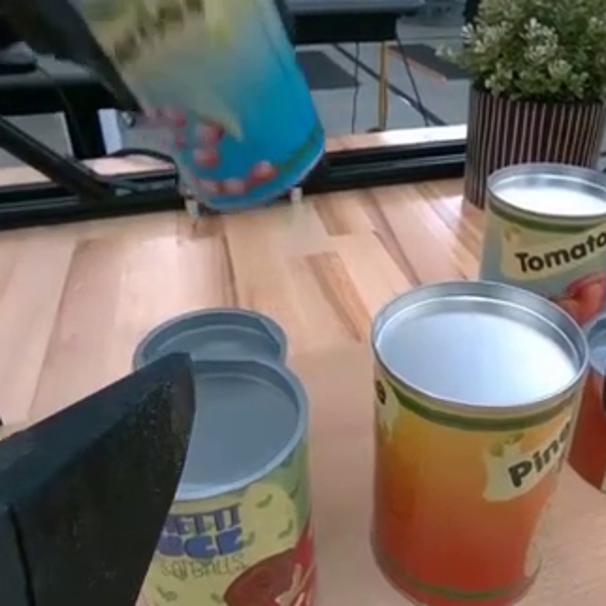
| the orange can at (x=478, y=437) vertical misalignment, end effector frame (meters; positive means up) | -0.05 |
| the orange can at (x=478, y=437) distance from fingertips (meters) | 0.07 |
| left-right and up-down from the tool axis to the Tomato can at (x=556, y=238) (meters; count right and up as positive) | +0.08, -0.03 |
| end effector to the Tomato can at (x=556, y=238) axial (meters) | 0.17 |
